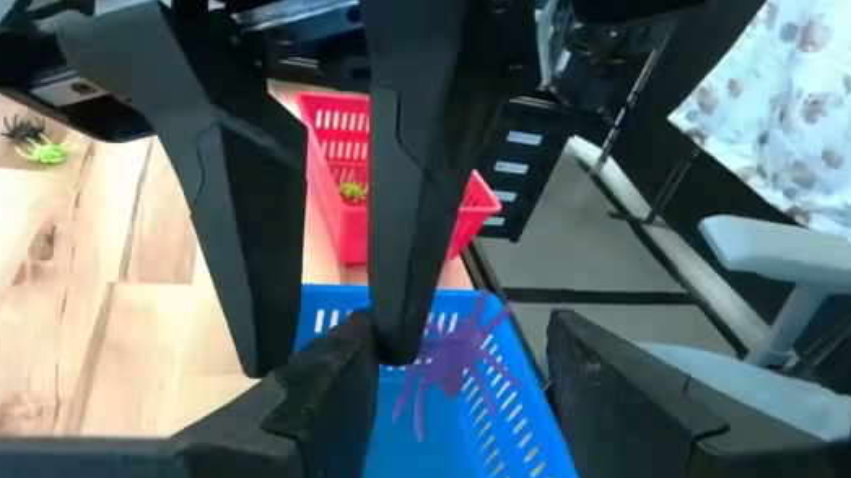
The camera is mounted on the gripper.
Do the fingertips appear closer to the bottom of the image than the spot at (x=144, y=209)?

Yes.

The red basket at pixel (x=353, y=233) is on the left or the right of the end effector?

Left.

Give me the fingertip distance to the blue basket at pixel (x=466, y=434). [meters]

0.184 meters.

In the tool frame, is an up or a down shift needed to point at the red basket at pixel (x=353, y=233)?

Down.

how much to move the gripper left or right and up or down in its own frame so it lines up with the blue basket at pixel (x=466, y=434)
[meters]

0.012 meters right; 0.131 meters down.

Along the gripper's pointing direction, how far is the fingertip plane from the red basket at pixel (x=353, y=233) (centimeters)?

21.8 centimeters.

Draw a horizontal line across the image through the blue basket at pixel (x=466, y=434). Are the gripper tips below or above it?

Above.

